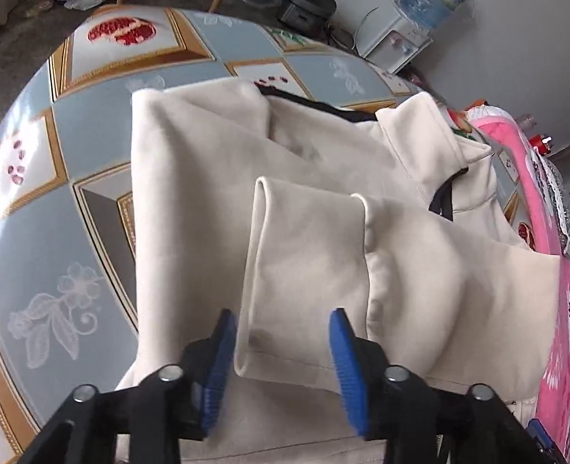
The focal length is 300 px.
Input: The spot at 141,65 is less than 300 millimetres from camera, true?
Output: yes
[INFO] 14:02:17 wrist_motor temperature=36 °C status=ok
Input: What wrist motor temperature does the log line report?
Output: 36 °C
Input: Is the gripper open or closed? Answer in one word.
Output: Open
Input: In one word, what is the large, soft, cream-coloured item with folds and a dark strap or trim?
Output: Cloth
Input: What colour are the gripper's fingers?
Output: The gripper's fingers are blue.
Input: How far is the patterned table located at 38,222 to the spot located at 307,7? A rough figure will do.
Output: 1371 millimetres
